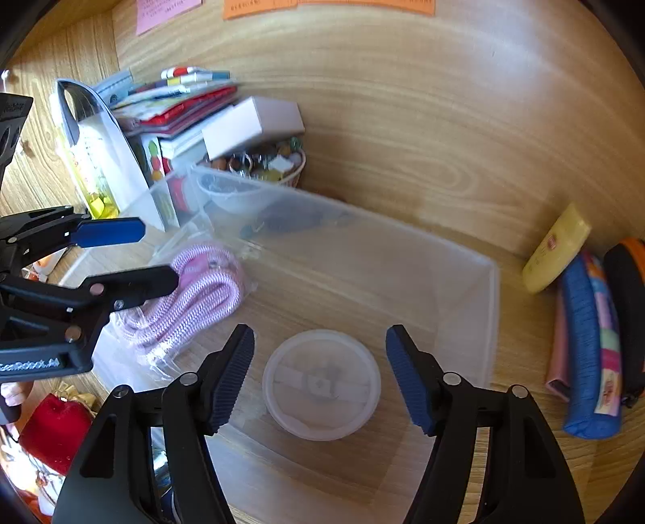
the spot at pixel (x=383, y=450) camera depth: 12.2 cm
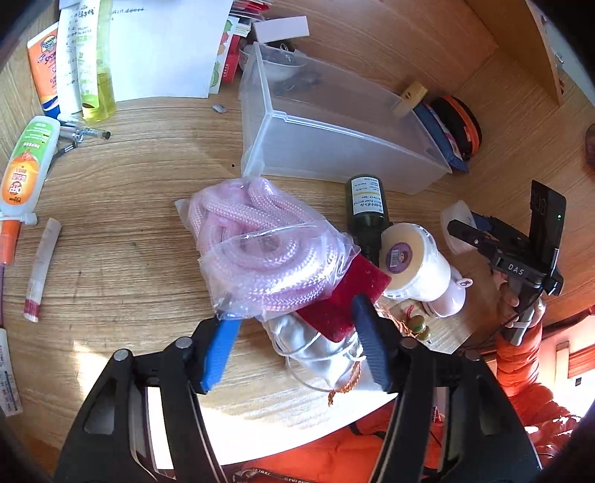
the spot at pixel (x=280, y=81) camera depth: 26.2 cm
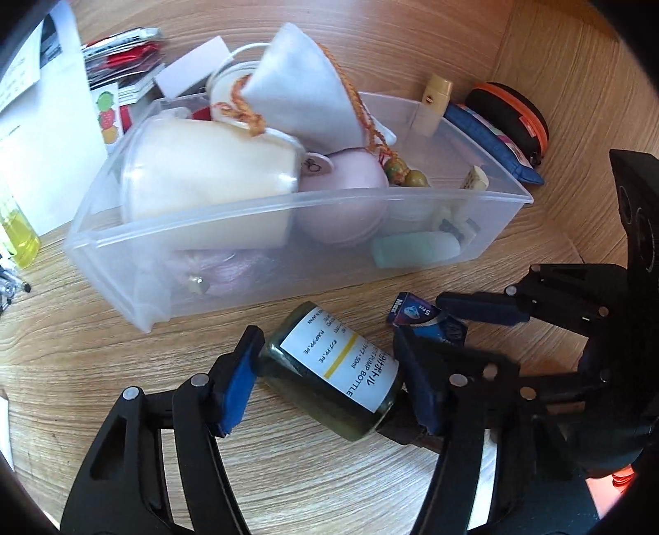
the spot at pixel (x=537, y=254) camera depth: 21.5 cm
